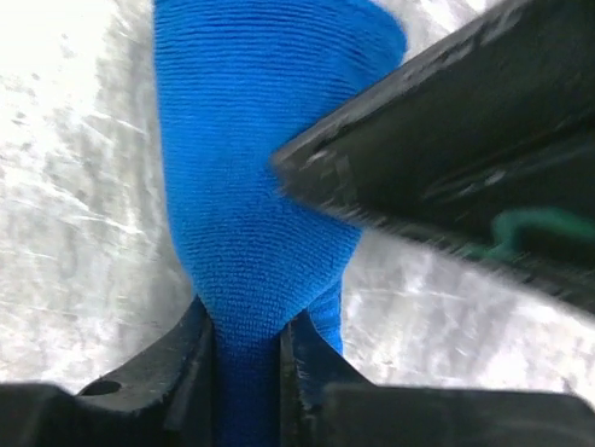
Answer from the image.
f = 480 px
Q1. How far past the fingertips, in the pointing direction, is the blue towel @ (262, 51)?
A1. Something like 0.7 inches.

